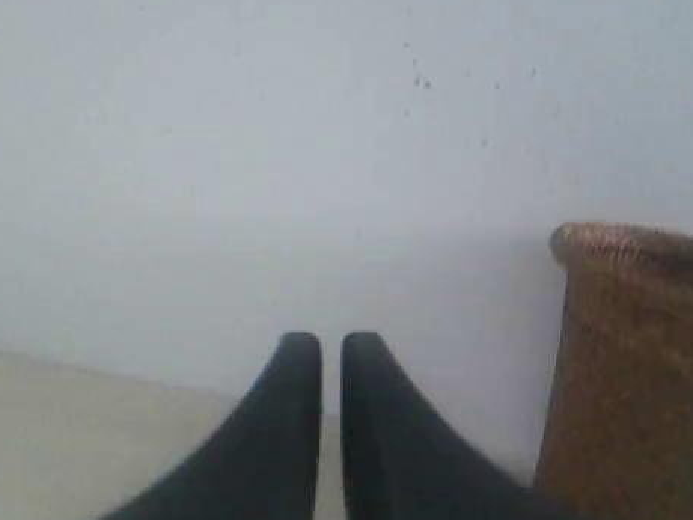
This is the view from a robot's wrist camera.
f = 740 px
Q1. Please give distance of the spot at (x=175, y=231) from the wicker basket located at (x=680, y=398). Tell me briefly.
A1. It's about 42 centimeters.

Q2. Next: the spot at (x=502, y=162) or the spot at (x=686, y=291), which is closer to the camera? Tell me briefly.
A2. Should be the spot at (x=686, y=291).

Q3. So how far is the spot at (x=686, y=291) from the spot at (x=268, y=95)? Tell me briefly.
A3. About 36 centimeters.

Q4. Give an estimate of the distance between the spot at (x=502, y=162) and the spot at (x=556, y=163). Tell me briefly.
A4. roughly 5 centimeters

